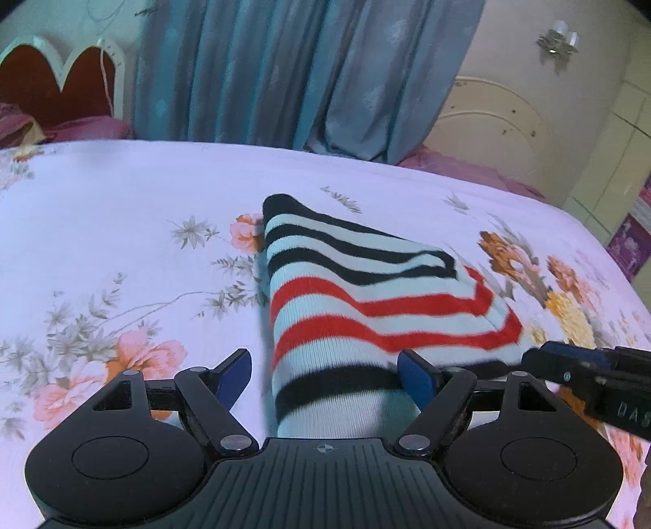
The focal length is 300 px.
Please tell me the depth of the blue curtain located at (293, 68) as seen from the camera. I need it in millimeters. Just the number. 1149
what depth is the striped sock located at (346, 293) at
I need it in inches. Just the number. 8.1
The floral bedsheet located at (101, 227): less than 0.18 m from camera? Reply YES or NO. NO
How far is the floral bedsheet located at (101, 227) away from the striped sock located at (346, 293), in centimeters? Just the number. 24.9
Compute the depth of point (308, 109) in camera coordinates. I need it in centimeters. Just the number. 126.7
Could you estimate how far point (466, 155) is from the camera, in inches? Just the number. 64.6
